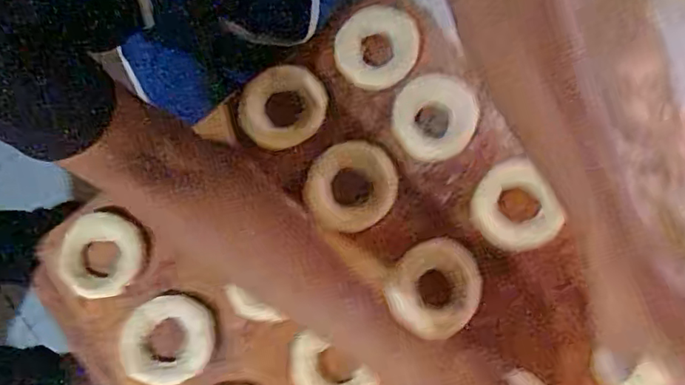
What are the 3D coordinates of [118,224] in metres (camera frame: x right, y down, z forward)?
(-0.211, 0.030, 0.535)

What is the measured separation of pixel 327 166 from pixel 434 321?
0.547 feet

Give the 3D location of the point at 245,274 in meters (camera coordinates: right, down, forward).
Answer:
(-0.088, 0.074, 0.520)

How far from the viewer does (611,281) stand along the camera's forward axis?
1.673 feet

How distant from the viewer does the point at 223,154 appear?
532 mm

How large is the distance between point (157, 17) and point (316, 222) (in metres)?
0.233

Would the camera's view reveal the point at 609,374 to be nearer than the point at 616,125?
Yes

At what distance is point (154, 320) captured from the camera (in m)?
0.510

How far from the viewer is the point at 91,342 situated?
532 mm

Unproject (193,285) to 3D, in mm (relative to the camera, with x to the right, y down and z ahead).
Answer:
(-135, 84, 514)

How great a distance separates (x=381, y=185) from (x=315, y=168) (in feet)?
0.207

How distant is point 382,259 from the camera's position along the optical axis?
51.9cm

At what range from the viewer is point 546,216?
0.511 m

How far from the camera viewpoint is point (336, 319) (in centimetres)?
51.2

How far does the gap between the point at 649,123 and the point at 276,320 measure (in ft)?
1.302

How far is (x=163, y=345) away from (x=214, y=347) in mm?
45

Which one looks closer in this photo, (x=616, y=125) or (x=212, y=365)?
(x=212, y=365)

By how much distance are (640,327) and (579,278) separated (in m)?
0.060

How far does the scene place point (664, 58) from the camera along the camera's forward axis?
576 mm

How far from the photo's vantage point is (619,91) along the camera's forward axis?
57.0 centimetres
